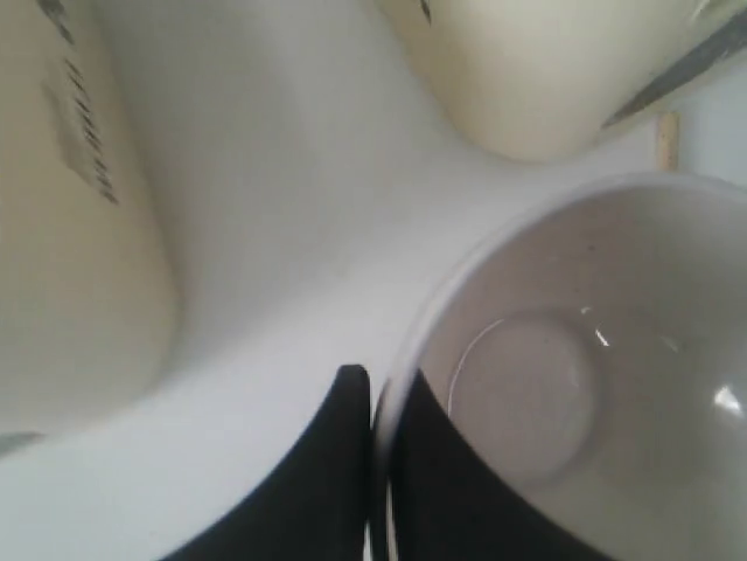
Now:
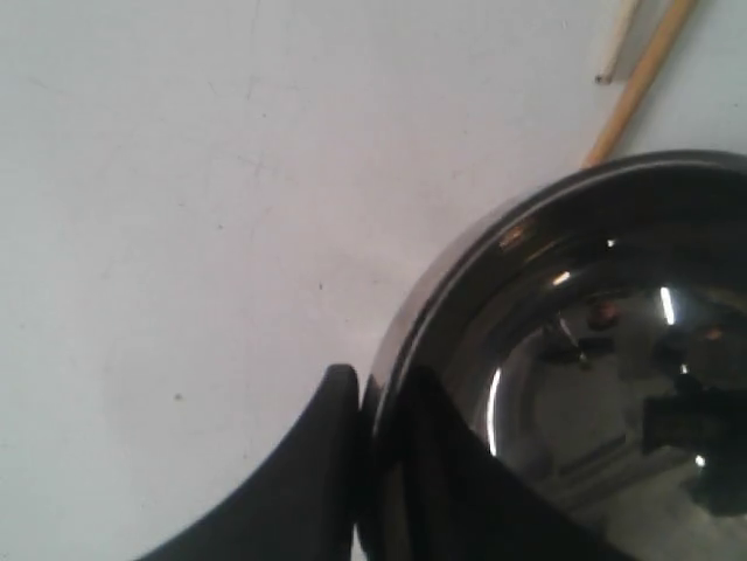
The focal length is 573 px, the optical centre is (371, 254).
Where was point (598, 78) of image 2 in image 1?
out of view
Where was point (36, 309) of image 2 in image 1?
out of view
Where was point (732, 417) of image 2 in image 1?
out of view
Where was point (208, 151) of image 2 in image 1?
out of view
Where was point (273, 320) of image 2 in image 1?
out of view
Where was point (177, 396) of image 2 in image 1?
out of view
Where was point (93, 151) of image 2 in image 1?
out of view
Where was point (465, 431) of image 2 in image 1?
on the gripper
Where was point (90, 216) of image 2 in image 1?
out of view
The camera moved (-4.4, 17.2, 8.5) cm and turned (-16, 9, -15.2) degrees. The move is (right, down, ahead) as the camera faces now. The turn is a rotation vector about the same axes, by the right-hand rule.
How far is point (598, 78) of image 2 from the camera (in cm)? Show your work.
In image 1: out of view, so can't triangulate
Estimated depth ≈ 16.3 cm
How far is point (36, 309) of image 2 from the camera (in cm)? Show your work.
In image 1: out of view, so can't triangulate
Estimated depth ≈ 14.2 cm
